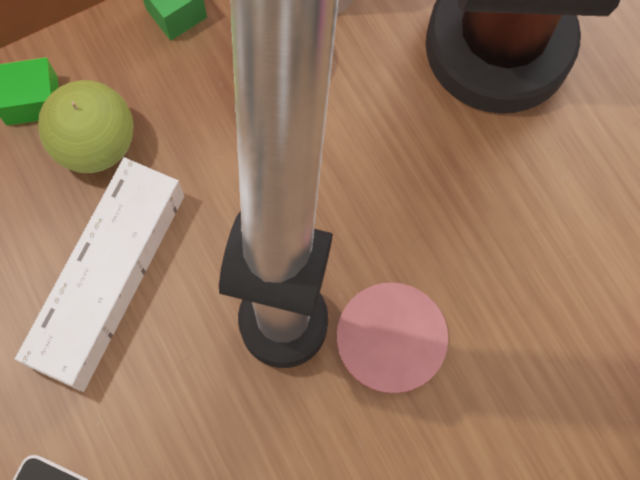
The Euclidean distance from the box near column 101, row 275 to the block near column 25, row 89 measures 18 centimetres.
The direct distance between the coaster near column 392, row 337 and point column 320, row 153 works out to 33 centimetres.
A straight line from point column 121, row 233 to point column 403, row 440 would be 27 centimetres long.
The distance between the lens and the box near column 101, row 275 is 72 centimetres.
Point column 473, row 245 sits 77 centimetres from the camera.
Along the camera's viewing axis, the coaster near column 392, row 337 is 74 centimetres out.
